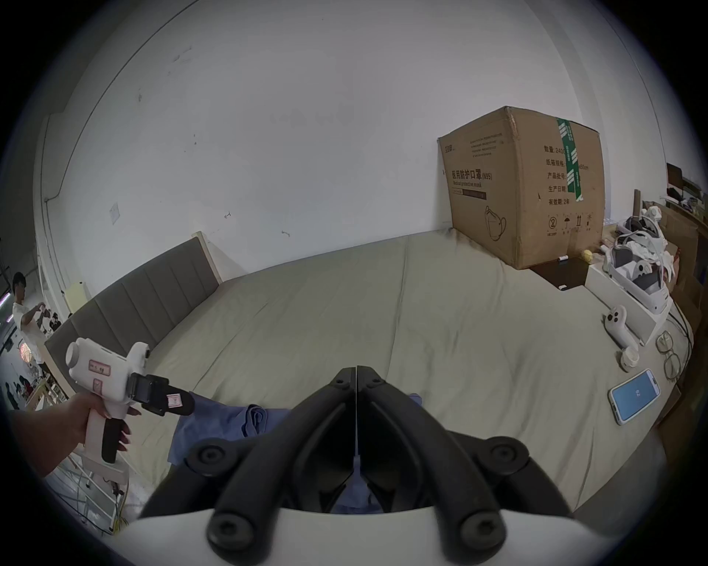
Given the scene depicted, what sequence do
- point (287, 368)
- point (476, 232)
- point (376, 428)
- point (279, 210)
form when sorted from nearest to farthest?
1. point (376, 428)
2. point (287, 368)
3. point (476, 232)
4. point (279, 210)

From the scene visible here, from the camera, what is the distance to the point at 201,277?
1.071 m

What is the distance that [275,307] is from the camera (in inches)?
27.27

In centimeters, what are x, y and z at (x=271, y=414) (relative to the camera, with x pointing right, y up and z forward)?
(-14.5, -23.1, 30.4)

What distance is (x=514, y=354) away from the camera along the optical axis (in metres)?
0.296

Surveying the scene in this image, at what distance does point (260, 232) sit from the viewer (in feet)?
3.711

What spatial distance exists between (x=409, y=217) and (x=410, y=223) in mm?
33

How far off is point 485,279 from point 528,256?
18.7cm

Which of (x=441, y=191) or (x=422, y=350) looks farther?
(x=441, y=191)

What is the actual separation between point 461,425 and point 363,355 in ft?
0.758

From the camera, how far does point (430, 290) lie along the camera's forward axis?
55.8cm

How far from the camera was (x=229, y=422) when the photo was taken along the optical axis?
287mm

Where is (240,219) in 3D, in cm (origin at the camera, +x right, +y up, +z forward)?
(-67.7, 38.1, 109.5)

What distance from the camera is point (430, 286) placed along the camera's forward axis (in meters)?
0.577

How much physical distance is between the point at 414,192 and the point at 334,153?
0.466 m

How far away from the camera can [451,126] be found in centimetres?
82.5

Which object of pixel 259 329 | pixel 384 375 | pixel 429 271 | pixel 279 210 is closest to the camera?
pixel 384 375

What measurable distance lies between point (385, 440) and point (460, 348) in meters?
0.352

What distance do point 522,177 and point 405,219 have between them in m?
0.696

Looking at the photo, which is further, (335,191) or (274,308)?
(335,191)

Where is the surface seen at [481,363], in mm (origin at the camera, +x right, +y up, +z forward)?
(225, -142, 308)

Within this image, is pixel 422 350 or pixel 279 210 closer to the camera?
pixel 422 350

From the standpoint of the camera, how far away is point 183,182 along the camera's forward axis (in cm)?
97.0
